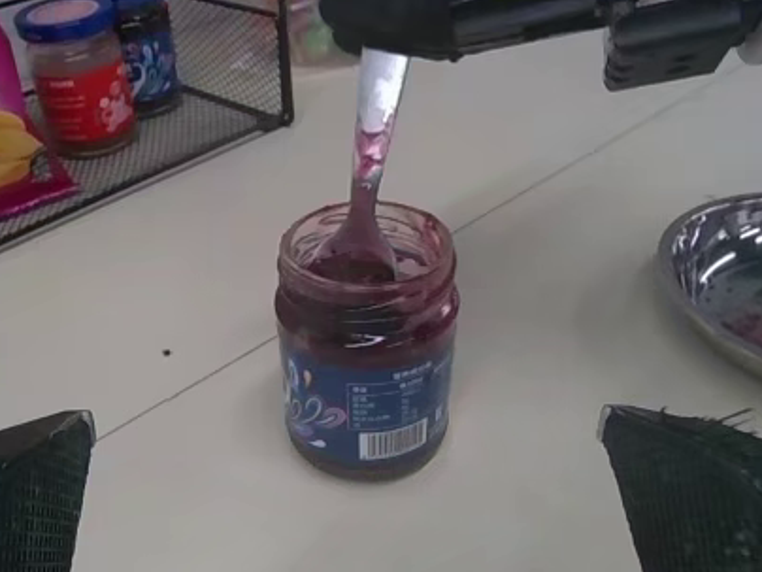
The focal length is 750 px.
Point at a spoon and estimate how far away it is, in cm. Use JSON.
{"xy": [357, 252], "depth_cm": 22.7}
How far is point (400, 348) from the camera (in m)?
0.227
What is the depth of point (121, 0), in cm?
46.2
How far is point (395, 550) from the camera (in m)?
0.239
